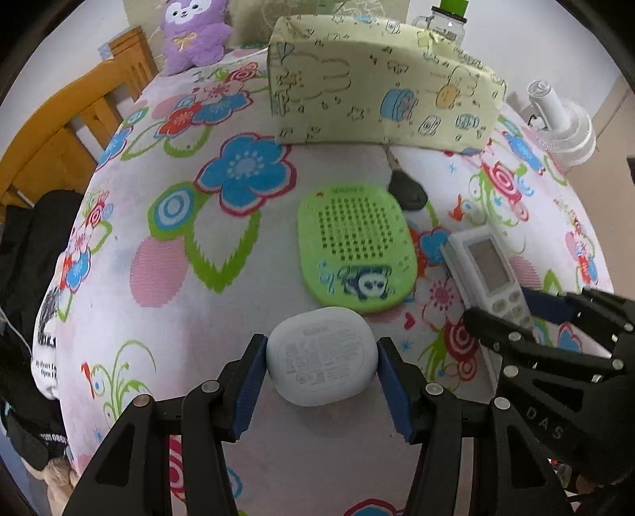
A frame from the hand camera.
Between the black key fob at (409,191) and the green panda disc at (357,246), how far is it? 2.8 in.
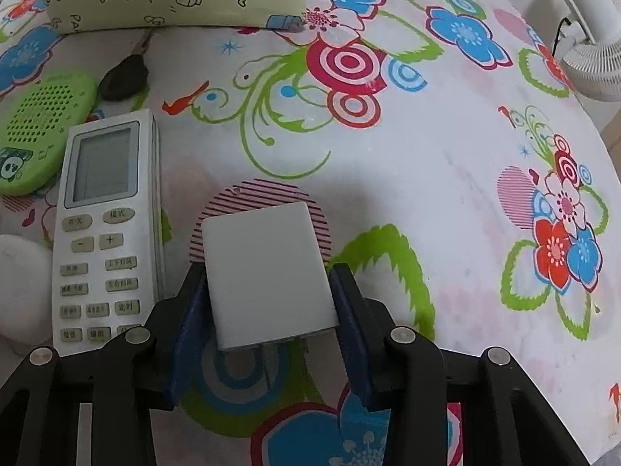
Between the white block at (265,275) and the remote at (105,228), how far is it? 2.5 in.
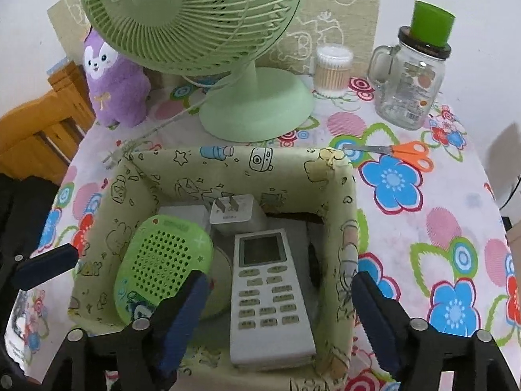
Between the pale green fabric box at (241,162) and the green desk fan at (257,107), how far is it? 6.7 in.
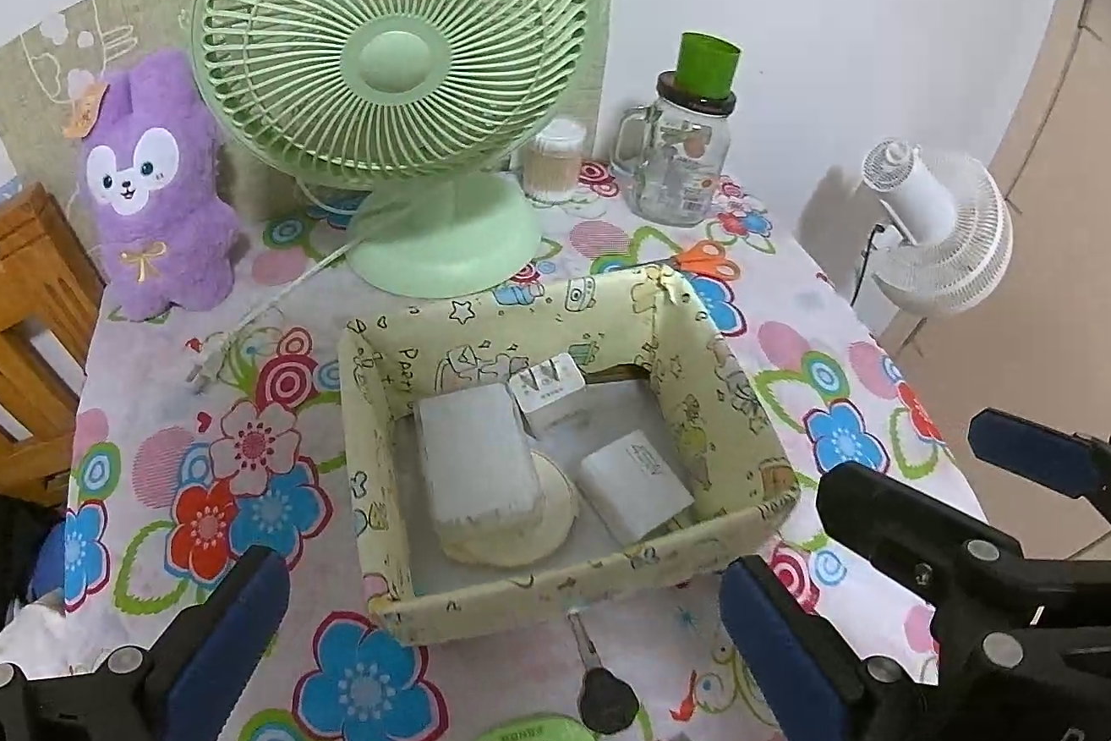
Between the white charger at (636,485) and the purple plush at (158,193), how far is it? 15.7 in.
